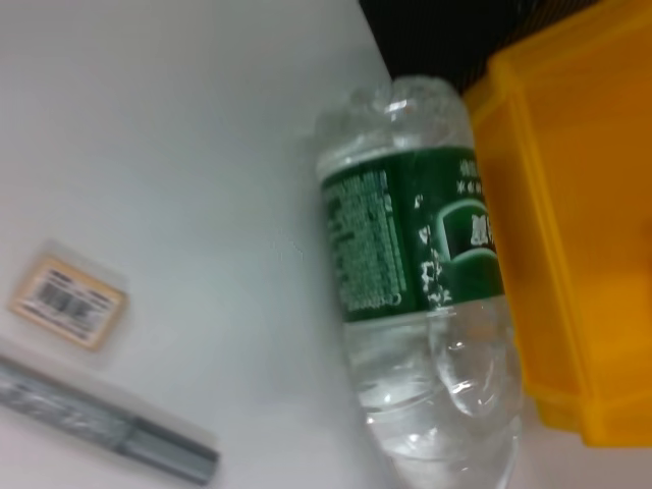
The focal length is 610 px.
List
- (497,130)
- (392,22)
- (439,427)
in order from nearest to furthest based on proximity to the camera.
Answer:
(439,427) < (497,130) < (392,22)

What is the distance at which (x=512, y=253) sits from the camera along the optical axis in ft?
0.754

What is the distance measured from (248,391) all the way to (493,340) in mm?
91

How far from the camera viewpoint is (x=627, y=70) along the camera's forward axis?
22.7cm

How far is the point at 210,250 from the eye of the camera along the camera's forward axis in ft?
0.760

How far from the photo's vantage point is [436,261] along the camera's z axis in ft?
0.620

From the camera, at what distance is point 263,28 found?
255 mm

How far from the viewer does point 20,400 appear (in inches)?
7.99

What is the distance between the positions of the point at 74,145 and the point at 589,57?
7.05 inches

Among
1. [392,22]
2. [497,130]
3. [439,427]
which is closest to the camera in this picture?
[439,427]

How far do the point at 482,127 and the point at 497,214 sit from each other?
3.3cm

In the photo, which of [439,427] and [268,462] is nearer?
[439,427]

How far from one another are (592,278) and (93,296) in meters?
0.210

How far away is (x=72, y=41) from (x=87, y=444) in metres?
0.144

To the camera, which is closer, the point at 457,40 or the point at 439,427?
the point at 439,427

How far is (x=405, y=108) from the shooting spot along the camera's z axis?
201 millimetres

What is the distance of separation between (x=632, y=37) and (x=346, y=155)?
3.79 inches

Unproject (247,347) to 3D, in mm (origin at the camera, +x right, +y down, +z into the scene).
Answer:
(-32, 38, 230)

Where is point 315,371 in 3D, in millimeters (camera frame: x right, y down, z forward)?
(-7, 48, 236)

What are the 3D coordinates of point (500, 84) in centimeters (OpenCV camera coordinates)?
(5.8, -5.6, 21.6)

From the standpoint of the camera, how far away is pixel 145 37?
0.783 ft

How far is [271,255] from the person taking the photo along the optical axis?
239mm

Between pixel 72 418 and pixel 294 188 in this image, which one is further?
pixel 294 188
